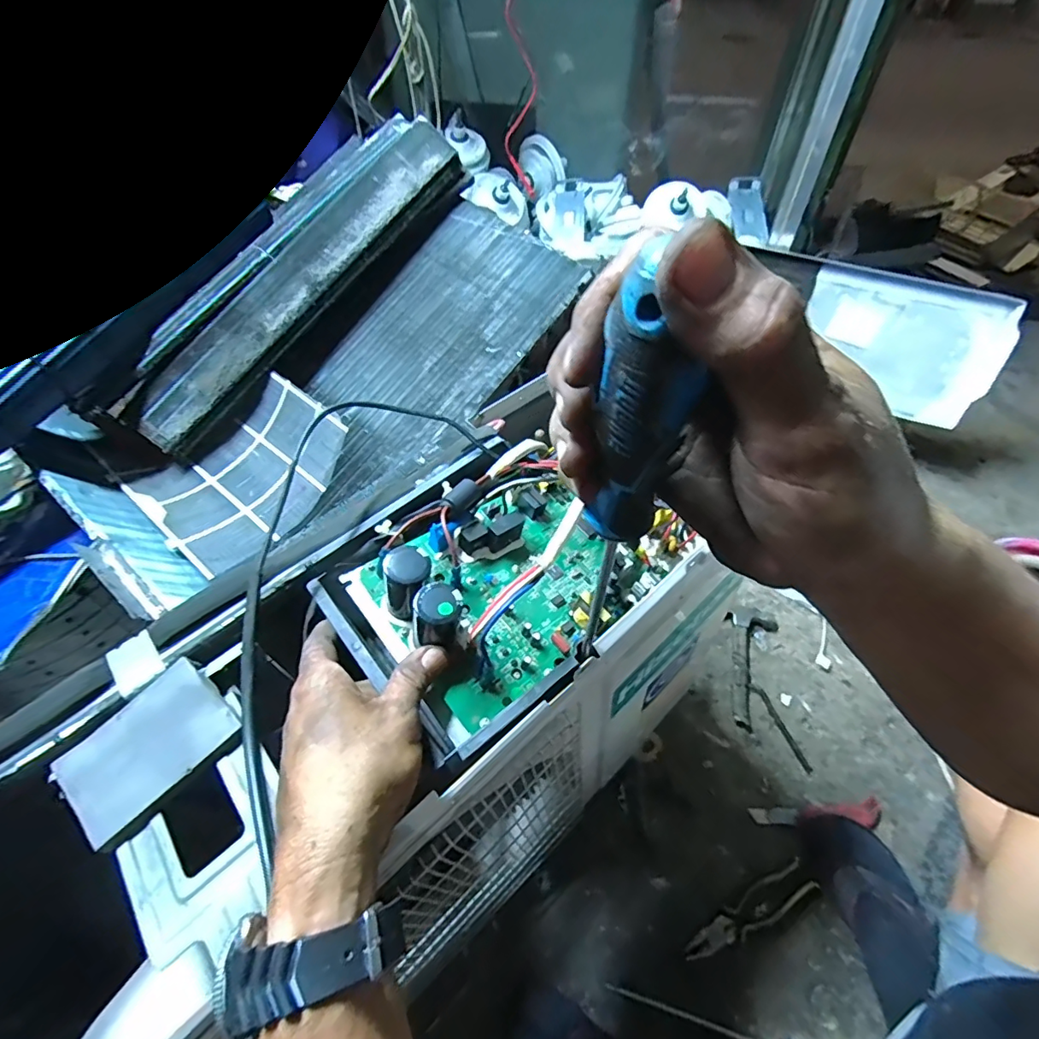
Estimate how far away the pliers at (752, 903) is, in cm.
64.1
